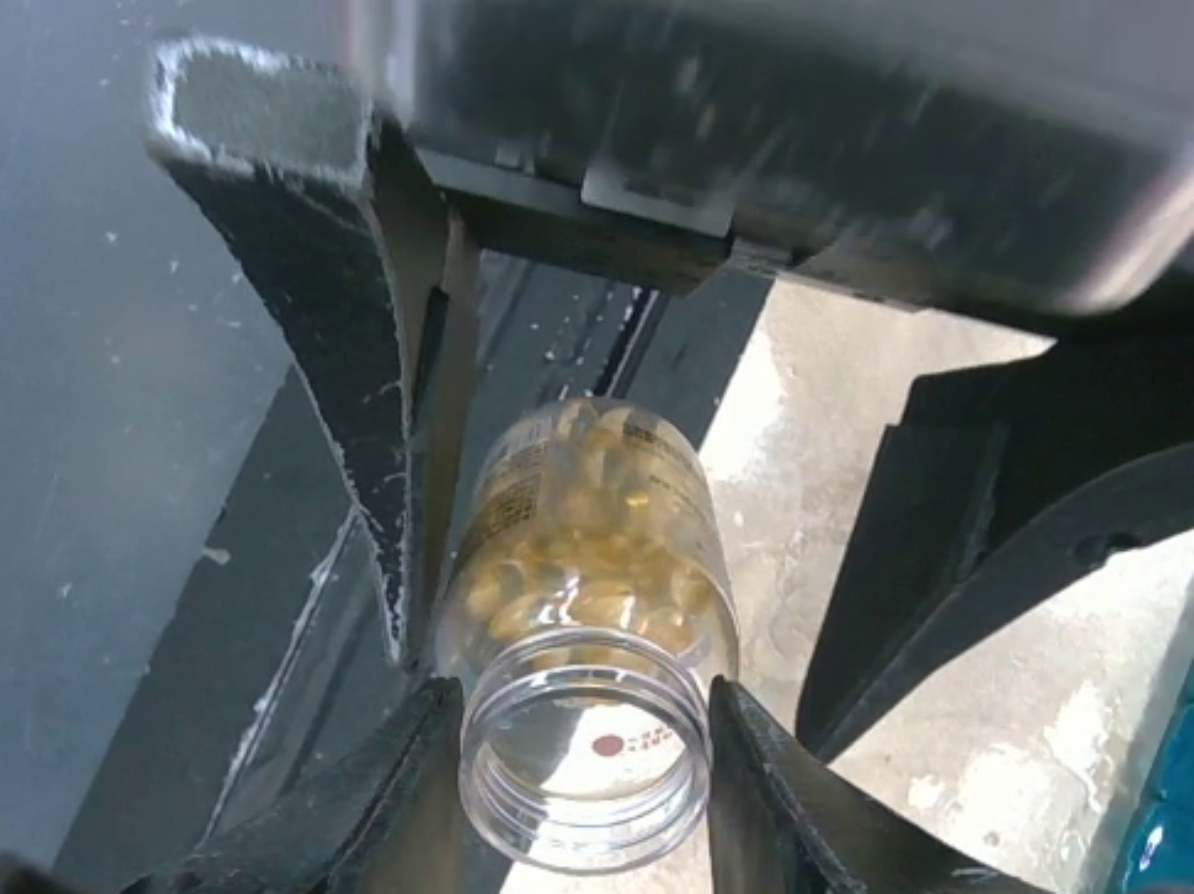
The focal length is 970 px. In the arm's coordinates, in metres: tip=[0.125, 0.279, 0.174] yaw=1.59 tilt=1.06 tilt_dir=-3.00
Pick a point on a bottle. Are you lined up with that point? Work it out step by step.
Bottle: pixel (587, 626)
Where the gripper would land if it went straight down: (701, 726)
Offset right in the image ~ 0.001 m
Offset up in the image ~ 0.010 m
Image right, in the arm's axes = (cos(yaw), sin(yaw)) = (cos(1.59), sin(1.59)) = (-0.019, 1.000)
Image up, in the arm's axes = (-sin(yaw), cos(yaw)) = (-1.000, -0.019)
Move = offset right * image right + offset up * image up = 0.001 * (-0.019, 1.000) + 0.010 * (-1.000, -0.019) = (-0.010, 0.001) m
Target = tip + move = (0.125, 0.279) + (-0.010, 0.001) = (0.115, 0.280) m
Distance to move = sqrt((-0.010)**2 + 0.001**2) = 0.010 m
Lined up (within 0.02 m)? 0.010 < 0.02, so yes
